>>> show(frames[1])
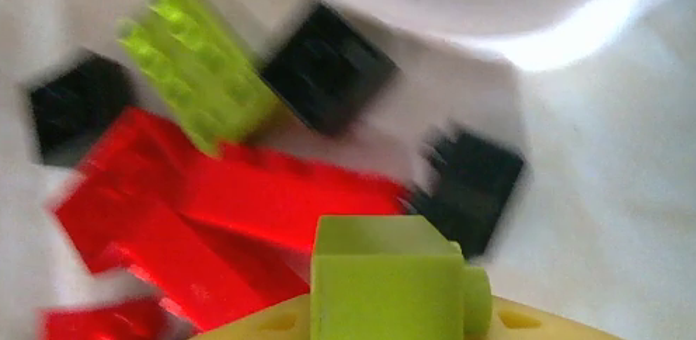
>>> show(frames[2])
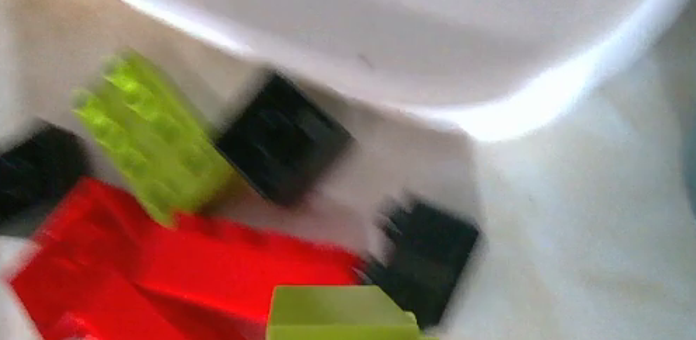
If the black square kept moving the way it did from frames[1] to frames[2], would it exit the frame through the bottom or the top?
the bottom
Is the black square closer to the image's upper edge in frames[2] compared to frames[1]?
no
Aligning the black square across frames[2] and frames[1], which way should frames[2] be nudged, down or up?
up
